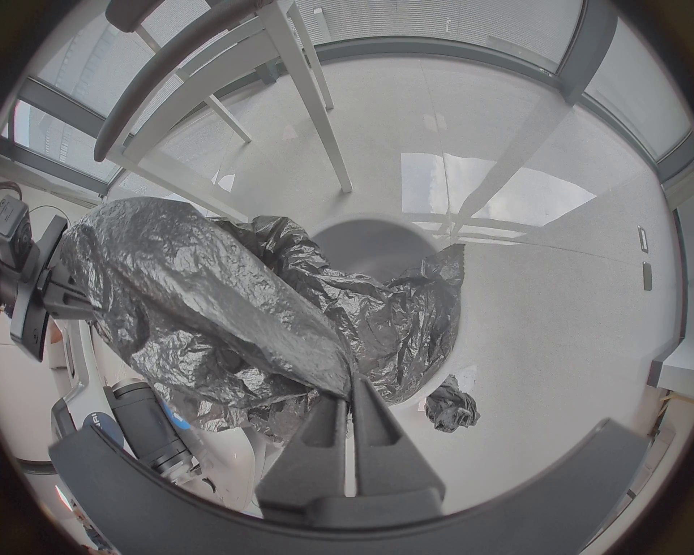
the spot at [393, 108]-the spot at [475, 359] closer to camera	the spot at [475, 359]
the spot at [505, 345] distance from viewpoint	0.346 metres
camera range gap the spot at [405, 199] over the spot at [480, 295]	0.062 metres
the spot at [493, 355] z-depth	0.351 metres
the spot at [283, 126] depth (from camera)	0.561 metres
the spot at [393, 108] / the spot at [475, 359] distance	0.773 metres
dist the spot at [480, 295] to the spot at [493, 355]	0.149 metres
